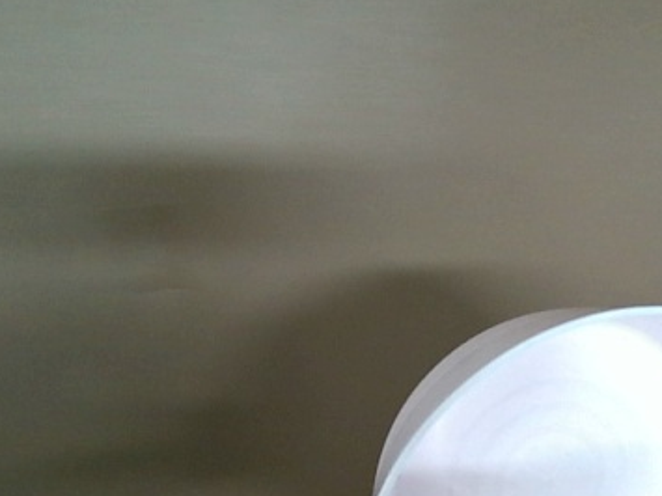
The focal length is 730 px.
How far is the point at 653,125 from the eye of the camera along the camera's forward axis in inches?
10.89

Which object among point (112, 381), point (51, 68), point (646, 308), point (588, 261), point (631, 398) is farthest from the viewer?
point (588, 261)

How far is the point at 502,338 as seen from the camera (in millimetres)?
158

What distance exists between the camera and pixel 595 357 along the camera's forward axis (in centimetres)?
18.5

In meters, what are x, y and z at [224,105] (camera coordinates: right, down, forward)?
(-0.034, -0.047, 0.247)

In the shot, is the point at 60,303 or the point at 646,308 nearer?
the point at 646,308

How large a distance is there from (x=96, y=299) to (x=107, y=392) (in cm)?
3.4

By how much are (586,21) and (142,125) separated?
0.162m

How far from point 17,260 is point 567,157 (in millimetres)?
197

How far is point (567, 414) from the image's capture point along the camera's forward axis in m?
0.189

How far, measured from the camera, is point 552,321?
0.503 feet

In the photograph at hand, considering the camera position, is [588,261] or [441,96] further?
[588,261]

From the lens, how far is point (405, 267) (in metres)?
0.269

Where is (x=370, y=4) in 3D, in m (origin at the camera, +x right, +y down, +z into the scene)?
(0.014, -0.082, 0.250)

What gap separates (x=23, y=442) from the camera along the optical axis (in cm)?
25.6

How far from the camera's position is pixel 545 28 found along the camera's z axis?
262mm

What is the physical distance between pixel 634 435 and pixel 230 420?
0.145 metres

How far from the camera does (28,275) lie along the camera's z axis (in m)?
0.246

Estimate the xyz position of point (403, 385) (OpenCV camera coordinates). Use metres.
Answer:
(0.029, 0.054, 0.279)

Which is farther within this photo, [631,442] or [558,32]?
[558,32]

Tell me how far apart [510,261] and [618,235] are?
0.158ft

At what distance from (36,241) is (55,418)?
0.203ft

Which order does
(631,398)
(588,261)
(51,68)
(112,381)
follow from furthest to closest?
(588,261) → (112,381) → (51,68) → (631,398)
